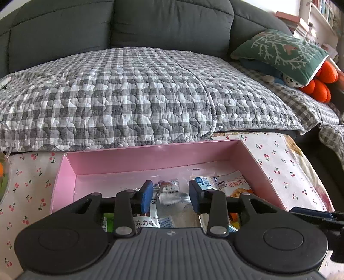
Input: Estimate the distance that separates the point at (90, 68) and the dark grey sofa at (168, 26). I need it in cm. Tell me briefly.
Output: Close to 42.5cm.
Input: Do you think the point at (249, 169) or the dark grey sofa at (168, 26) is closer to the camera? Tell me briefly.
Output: The point at (249, 169) is nearer the lens.
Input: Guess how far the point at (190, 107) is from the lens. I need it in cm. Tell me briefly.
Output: That's 26.3cm.
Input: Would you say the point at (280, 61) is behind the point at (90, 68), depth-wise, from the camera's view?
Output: Yes
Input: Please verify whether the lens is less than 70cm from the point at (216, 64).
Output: Yes
